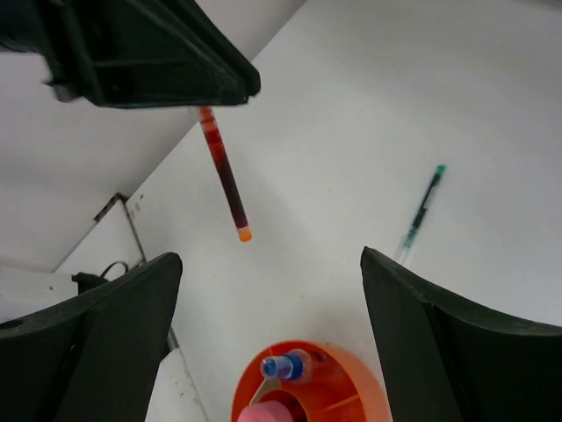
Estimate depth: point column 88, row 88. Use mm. 190
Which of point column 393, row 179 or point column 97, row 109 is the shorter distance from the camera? point column 393, row 179
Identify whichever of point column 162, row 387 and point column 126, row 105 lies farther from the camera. point column 162, row 387
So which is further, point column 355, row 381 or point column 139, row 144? point column 139, row 144
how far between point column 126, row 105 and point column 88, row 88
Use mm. 22
